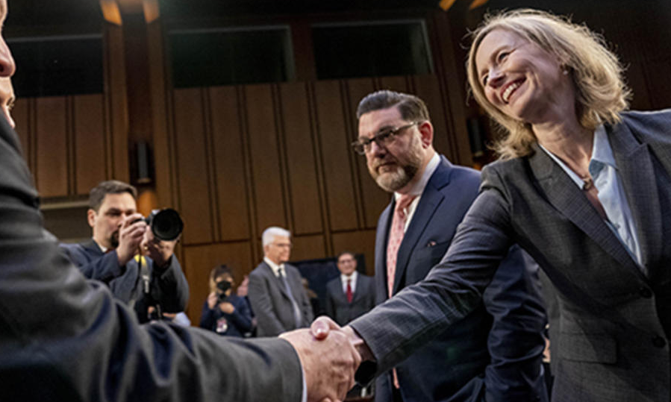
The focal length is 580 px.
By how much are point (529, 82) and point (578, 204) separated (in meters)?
0.35

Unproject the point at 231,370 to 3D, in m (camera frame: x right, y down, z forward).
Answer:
(-0.13, 0.21, 0.72)

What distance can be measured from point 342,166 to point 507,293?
20.9 feet

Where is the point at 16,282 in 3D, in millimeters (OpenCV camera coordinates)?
(-317, 81, 589)

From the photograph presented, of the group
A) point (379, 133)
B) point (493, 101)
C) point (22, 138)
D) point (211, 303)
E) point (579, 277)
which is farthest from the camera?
point (22, 138)

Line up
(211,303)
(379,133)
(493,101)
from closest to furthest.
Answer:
1. (493,101)
2. (379,133)
3. (211,303)

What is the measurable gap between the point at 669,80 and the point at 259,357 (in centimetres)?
960

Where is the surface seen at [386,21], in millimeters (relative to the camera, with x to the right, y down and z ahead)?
(751, -2647, 8640)

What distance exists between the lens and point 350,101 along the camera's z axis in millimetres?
8244

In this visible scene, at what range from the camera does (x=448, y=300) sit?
140cm

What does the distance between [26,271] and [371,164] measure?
1728mm

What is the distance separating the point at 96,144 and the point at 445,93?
4783 mm

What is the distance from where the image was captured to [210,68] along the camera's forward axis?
8.43 m

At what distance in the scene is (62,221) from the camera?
26.7 feet

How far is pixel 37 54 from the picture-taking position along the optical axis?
8114 mm

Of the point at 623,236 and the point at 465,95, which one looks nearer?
the point at 623,236

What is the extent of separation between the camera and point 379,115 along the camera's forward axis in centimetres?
225

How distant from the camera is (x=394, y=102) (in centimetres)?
225

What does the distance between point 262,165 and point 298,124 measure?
773mm

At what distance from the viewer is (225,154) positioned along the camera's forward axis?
7.92 metres

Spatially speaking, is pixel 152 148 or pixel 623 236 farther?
pixel 152 148

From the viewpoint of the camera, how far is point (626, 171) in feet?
4.20
